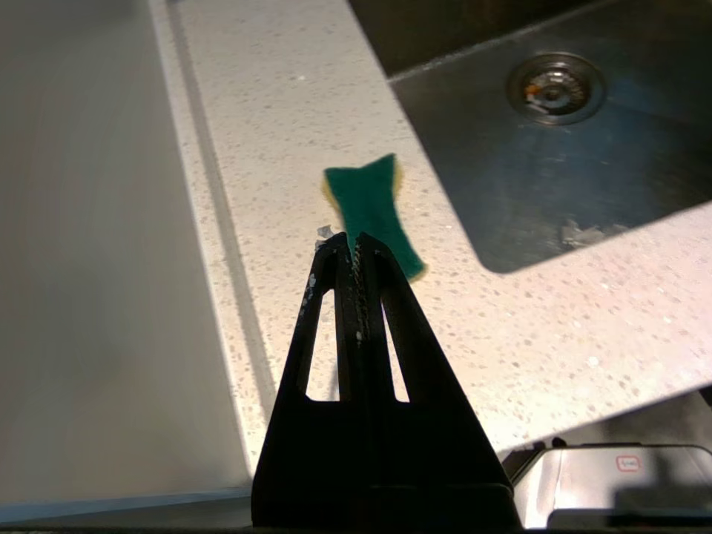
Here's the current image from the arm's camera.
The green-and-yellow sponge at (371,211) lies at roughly 13.7 in from the camera.
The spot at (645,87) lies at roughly 25.1 in from the camera.
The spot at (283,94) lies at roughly 16.2 in from the camera.
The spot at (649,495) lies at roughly 32.5 in from the camera.
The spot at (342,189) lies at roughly 14.1 in from the camera.
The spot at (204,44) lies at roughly 18.0 in from the camera.
